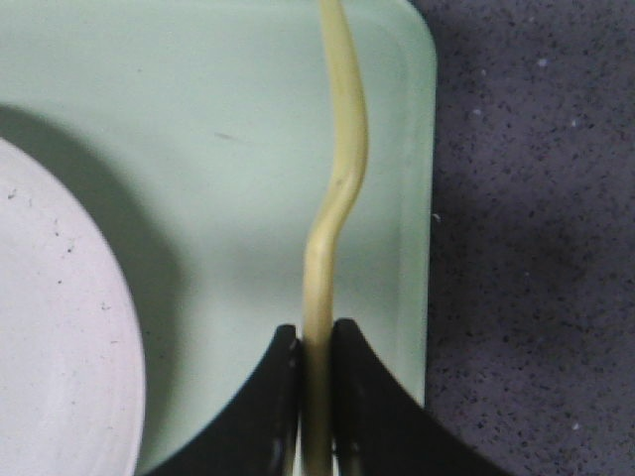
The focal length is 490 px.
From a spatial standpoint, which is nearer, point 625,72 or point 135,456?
point 135,456

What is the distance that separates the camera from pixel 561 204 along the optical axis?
0.20 m

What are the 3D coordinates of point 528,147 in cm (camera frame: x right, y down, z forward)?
(8.8, -3.3, 20.3)

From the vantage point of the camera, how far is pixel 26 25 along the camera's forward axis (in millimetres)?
203

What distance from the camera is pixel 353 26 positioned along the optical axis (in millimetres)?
202

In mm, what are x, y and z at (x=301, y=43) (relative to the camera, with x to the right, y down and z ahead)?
(-6, -76, 203)

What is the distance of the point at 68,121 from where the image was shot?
200mm

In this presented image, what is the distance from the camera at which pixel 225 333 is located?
7.75 inches

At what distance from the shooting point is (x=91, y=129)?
0.20 metres

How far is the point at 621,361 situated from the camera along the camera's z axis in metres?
0.20

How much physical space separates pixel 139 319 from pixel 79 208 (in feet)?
0.16

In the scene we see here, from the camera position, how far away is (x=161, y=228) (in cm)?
19.9

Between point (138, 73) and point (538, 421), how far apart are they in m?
0.21

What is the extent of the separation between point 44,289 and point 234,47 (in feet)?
0.41

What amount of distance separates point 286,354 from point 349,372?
0.045 feet

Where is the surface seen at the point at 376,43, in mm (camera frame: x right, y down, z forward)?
(26, -76, 202)

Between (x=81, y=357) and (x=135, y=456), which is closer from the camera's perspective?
(x=135, y=456)

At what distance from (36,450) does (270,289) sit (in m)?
0.11

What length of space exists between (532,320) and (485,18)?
0.13 meters

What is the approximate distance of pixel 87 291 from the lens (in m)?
0.19

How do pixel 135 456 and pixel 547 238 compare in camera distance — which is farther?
pixel 547 238
